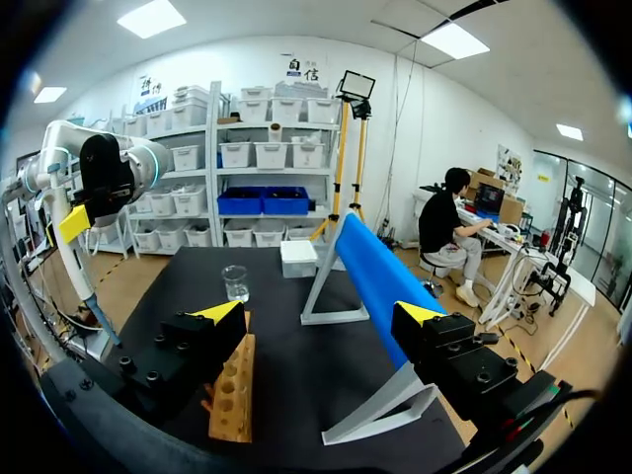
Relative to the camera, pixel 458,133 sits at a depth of 242 cm.
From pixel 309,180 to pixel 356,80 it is 128 cm.
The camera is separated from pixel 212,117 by 147 cm.
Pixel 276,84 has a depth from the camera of 188 cm.
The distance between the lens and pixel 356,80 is 134 cm.
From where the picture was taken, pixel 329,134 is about 214 cm away.
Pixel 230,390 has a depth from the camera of 21 cm.
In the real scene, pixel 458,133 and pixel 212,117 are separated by 325 cm, point to point.
